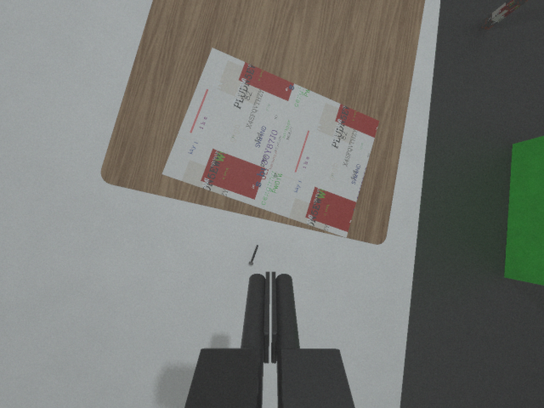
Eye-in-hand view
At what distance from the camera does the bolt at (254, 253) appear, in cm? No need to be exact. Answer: 35 cm
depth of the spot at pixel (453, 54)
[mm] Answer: 1279 mm
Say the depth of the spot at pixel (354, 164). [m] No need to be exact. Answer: 0.39 m
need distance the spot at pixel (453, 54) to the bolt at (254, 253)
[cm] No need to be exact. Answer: 163 cm
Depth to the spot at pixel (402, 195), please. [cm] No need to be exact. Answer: 41 cm
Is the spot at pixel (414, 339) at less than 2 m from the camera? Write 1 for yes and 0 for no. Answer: 1
